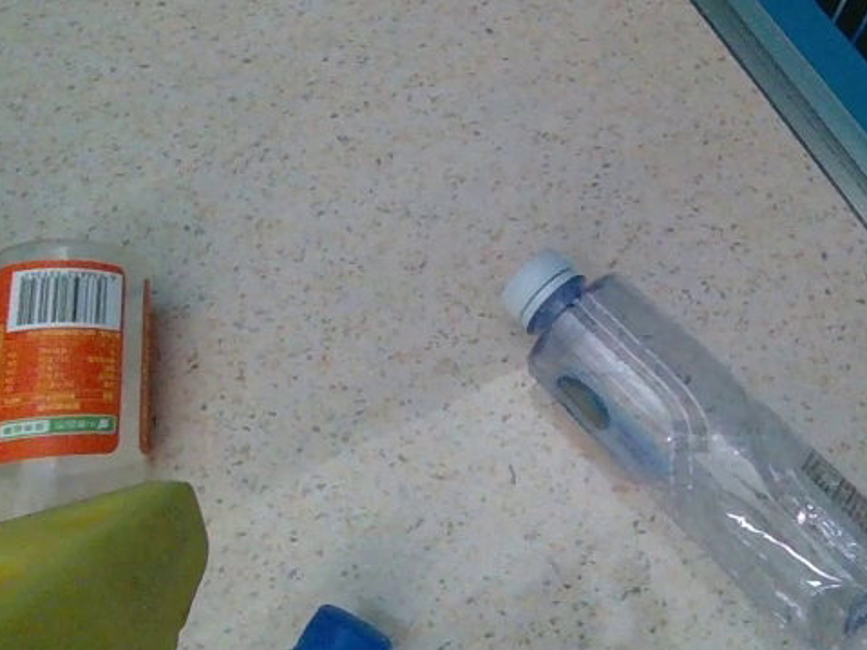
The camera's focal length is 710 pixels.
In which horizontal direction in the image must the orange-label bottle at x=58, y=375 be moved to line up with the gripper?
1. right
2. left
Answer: 1
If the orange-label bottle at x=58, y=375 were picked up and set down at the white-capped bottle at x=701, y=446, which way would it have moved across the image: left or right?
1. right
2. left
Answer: 1
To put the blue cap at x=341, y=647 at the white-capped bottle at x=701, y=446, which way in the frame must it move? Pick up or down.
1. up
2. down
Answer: 1
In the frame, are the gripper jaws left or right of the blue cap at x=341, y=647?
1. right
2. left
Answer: 1
